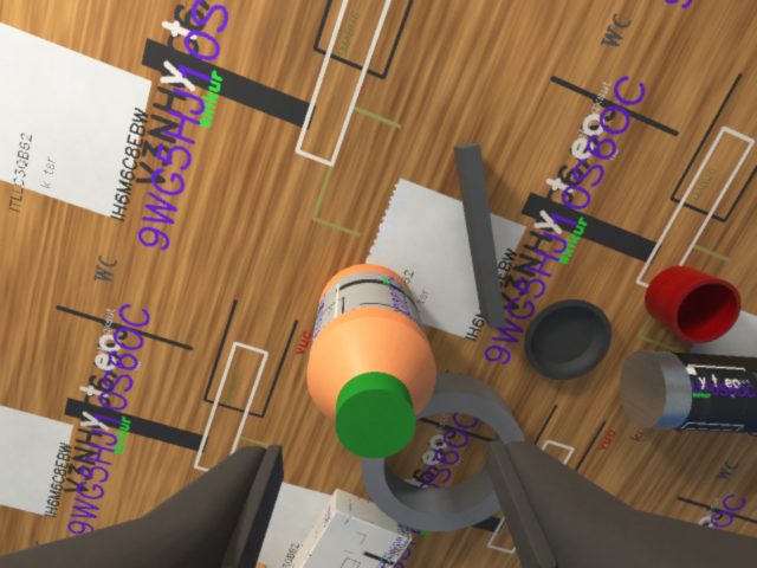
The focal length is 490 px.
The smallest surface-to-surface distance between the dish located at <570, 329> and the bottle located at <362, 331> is 6.8 cm.
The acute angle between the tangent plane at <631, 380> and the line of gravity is 0 deg.
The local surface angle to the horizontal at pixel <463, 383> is 90 deg.
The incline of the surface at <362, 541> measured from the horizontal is 0 deg.
